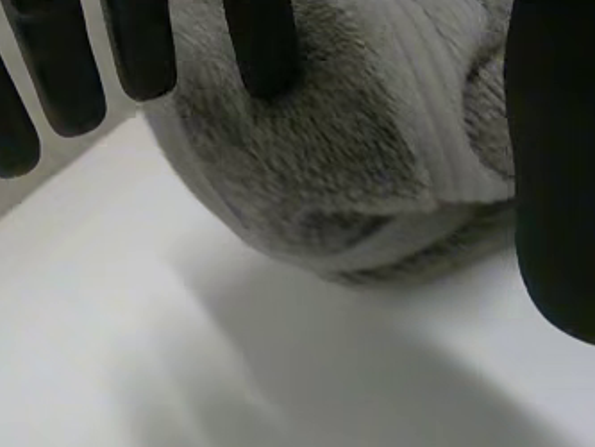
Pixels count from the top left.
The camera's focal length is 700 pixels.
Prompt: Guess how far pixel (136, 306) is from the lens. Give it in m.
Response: 0.329 m.

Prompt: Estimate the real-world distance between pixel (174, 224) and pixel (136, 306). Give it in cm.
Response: 6.3 cm.

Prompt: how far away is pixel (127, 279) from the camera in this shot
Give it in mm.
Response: 358 mm.

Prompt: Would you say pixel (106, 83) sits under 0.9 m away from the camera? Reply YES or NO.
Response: YES.

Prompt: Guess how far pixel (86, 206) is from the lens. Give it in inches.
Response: 19.2 in.

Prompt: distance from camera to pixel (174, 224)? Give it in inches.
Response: 14.9 in.

